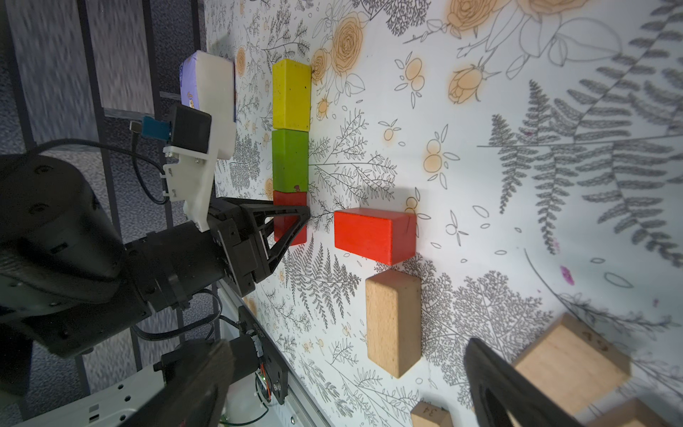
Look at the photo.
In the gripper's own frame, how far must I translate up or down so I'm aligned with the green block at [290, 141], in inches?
up 1.6 inches
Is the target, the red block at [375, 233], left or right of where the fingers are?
right
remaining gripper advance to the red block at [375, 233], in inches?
3.1 inches
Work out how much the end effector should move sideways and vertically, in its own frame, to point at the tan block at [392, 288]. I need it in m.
right 0.031 meters, down 0.024 meters
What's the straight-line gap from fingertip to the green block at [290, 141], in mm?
204 millimeters
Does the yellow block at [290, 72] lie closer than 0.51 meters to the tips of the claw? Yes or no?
yes
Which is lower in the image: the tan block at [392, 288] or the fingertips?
the fingertips
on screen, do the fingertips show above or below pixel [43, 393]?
above
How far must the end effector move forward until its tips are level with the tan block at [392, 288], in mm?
59 millimeters
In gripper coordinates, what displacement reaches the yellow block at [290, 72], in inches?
left 2.2 inches, up 3.9 inches, forward 8.0 inches
